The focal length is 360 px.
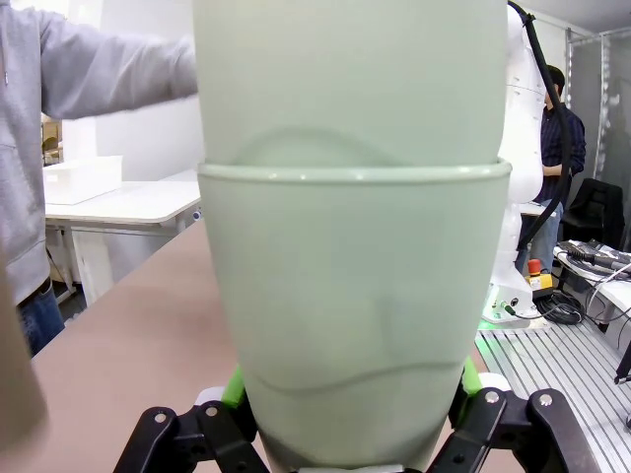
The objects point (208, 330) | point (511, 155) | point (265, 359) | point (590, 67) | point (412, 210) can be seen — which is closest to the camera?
point (412, 210)

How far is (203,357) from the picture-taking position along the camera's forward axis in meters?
0.420

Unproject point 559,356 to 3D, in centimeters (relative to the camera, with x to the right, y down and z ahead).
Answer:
(53.4, 24.8, 63.1)

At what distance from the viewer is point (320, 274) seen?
0.218 ft

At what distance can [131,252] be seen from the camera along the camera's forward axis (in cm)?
205.0

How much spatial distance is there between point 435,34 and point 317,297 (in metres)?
0.052

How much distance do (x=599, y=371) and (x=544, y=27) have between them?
3948 mm

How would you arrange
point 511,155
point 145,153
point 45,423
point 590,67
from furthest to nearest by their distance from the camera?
1. point 590,67
2. point 145,153
3. point 511,155
4. point 45,423

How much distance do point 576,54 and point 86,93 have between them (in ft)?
14.505

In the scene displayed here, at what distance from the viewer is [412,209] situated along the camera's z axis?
6.1cm

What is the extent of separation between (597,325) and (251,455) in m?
1.026

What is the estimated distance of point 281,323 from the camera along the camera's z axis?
0.074 m

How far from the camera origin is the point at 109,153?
5.845 ft

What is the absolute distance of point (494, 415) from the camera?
80 millimetres

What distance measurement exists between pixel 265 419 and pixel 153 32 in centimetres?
263.0

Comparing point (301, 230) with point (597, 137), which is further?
point (597, 137)

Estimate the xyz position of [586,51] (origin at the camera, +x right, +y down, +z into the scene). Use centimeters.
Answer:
(287.7, -204.1, 262.5)

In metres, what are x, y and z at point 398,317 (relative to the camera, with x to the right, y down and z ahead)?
(0.017, 0.015, 0.070)

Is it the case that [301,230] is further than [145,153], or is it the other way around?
[145,153]

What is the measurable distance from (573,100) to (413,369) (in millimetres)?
4343

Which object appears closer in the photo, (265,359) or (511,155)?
(265,359)

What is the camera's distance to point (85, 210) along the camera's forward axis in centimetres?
108.4

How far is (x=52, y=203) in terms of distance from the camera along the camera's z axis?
117.0 cm
